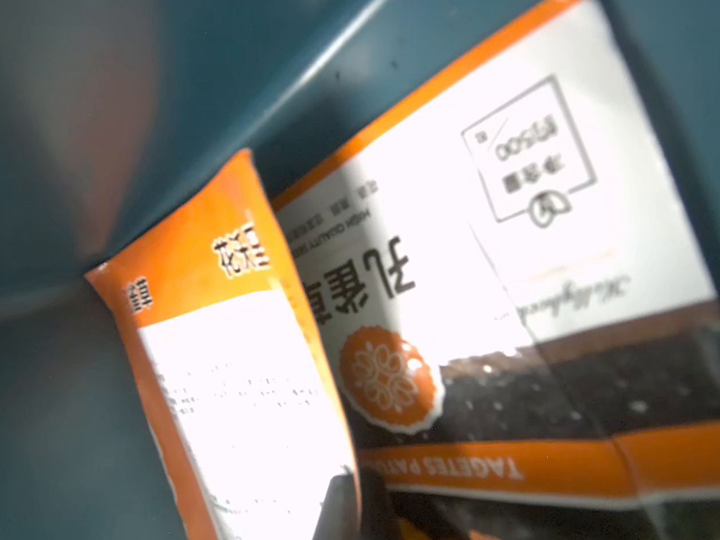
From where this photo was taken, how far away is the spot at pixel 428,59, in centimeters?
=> roughly 6.8 centimeters
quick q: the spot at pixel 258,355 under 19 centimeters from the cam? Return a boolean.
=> true
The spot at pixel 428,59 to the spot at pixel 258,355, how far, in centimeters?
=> roughly 7.3 centimeters
